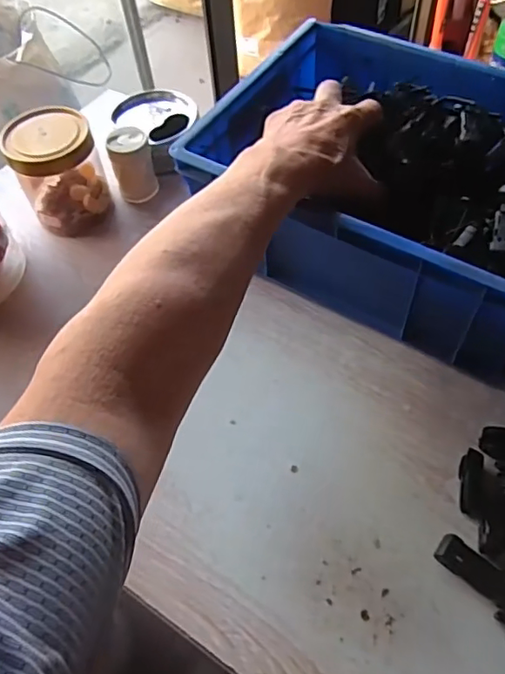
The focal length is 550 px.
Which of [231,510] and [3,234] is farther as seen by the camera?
[3,234]

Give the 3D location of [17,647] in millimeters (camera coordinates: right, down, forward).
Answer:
(-78, 103, 194)

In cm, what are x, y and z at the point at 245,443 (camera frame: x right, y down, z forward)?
(-0.6, 8.8, 47.1)

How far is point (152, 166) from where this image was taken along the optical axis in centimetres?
62.5

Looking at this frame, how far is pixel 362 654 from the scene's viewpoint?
38.4cm

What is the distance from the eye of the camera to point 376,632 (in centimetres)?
39.0

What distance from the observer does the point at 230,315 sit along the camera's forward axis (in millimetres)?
356

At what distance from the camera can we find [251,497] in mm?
444

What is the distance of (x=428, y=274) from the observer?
1.378ft

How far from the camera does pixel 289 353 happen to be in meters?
0.513

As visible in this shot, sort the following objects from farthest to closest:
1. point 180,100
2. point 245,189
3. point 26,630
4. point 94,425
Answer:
1. point 180,100
2. point 245,189
3. point 94,425
4. point 26,630

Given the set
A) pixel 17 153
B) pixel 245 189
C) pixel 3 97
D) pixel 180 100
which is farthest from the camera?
pixel 3 97

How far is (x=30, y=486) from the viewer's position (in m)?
0.228

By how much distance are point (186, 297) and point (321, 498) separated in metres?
0.218

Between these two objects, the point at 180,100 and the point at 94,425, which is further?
the point at 180,100

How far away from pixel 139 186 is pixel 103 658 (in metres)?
0.839

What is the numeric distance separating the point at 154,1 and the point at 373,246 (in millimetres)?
2376

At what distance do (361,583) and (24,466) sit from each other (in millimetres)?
274

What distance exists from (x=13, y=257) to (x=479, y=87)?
1.619 ft

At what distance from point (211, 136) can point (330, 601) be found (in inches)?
15.81

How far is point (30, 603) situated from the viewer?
205 millimetres

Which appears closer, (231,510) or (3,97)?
(231,510)

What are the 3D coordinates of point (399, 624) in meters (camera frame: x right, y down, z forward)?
(0.101, 0.197, 0.391)
